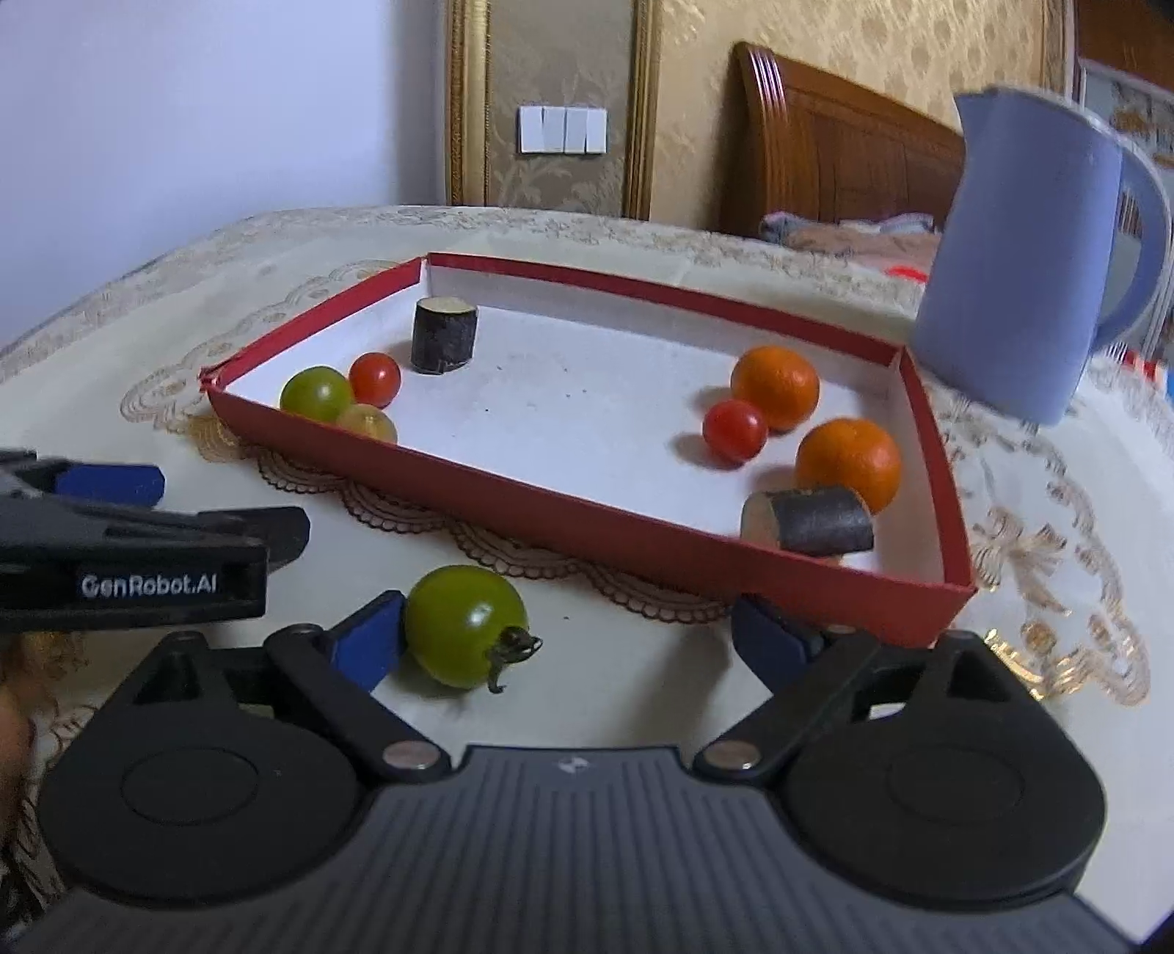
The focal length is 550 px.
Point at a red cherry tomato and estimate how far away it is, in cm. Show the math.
Position in the image: (731, 428)
Opposite edges: (712, 407), (757, 453)
Apparent size = sqrt((757 - 712)^2 + (453 - 407)^2) = 64 px
Physical size ≈ 2.7 cm
Distance from the camera = focal length * physical size / apparent size = 550 * 2.7 / 64 = 23.2 cm
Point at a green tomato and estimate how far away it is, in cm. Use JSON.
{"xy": [320, 392], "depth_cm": 21.4}
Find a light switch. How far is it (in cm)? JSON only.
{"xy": [596, 117], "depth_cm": 87.6}
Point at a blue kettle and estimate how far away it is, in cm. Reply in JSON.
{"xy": [1009, 326], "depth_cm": 27.0}
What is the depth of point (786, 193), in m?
1.03
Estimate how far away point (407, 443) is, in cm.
23.3
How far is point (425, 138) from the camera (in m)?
0.86
